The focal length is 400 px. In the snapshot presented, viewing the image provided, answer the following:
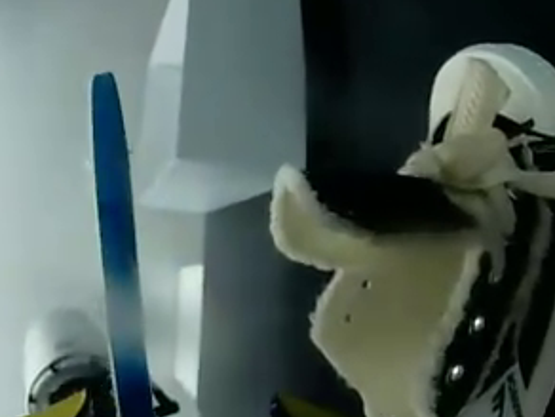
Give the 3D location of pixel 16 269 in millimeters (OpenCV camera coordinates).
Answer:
(-988, 216, 1288)

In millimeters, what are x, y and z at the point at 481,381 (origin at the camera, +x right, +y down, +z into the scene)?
(85, 63, 135)

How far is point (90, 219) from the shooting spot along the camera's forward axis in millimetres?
1446

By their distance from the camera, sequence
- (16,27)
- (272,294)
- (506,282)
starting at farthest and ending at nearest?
(16,27) → (272,294) → (506,282)

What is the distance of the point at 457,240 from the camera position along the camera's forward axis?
0.133 m

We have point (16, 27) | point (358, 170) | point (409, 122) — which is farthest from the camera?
point (16, 27)

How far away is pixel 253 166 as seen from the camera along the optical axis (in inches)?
16.16

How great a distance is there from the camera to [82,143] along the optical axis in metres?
1.478

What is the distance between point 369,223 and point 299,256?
0.071 metres

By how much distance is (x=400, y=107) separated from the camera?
303 millimetres

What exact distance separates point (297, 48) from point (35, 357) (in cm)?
43.1

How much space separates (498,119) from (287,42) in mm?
344

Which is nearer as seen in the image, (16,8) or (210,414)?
(210,414)

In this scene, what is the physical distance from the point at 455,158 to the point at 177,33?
23.75 inches

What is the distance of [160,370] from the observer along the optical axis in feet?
4.761

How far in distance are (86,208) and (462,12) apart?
149.8 cm

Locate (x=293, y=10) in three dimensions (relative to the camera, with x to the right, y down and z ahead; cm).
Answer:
(3.1, -24.4, 45.9)

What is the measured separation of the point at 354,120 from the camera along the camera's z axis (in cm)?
35.9

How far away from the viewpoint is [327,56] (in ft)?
1.329

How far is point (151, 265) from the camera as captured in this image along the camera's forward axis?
4.947 ft

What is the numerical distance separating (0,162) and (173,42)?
1.124m

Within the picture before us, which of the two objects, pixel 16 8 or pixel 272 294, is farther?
pixel 16 8

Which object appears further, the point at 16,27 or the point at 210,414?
the point at 16,27
